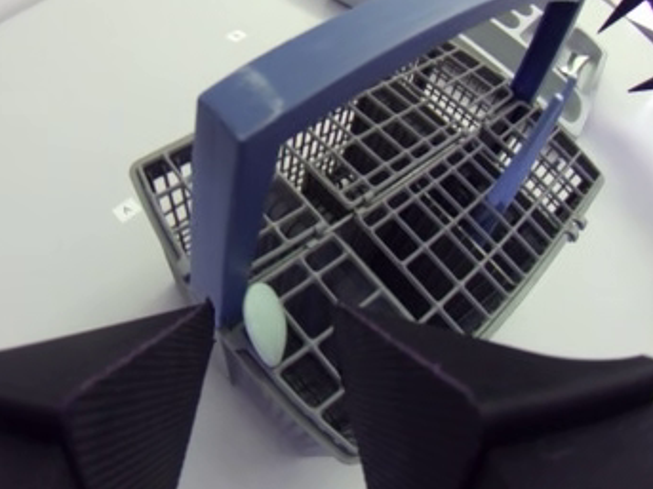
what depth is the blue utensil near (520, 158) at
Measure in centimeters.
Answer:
It's 17.5 centimeters away.
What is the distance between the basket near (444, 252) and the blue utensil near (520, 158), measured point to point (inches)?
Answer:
It comes to 2.1 inches.
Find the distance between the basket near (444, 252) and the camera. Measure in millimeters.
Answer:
Roughly 183 millimeters.
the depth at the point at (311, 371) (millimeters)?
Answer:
The depth is 144 millimeters.
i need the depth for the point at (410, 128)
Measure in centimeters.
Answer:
I'd say 20.4 centimeters.
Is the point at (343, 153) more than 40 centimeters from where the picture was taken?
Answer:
No.
